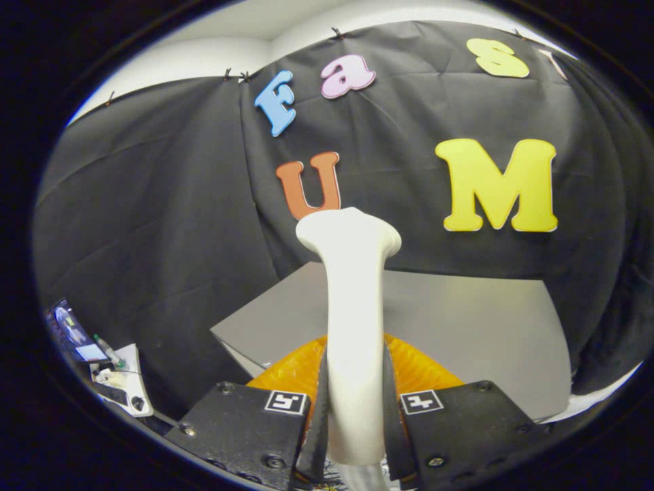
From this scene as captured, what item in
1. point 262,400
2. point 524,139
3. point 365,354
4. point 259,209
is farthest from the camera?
point 259,209

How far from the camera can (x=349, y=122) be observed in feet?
1.966

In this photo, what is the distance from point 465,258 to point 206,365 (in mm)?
1089

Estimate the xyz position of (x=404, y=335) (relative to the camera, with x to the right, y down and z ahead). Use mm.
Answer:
(101, 141, 261)

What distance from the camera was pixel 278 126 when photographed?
2.325ft

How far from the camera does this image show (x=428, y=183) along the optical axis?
1.859 feet

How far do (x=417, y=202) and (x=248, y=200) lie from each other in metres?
0.650

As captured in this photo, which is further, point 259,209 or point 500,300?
point 259,209

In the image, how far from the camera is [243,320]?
36.0 centimetres

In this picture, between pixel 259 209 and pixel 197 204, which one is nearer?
pixel 197 204

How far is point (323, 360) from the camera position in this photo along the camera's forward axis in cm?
10.8

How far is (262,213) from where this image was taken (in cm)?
87.9

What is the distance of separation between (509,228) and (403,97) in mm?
556

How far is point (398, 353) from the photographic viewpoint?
0.107 m

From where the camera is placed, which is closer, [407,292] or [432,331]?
[432,331]

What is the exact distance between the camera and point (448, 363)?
0.629 feet

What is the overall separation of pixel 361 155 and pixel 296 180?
0.865 feet

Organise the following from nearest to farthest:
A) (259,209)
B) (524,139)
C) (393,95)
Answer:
1. (524,139)
2. (393,95)
3. (259,209)

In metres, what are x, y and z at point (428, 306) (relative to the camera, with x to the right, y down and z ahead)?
(0.160, 0.113, 0.312)

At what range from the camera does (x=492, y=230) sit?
1.679 ft

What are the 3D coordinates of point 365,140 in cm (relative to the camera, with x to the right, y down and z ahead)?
(10.8, -37.8, 60.5)

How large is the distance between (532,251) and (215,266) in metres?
1.100

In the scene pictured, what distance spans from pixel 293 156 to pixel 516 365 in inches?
35.05
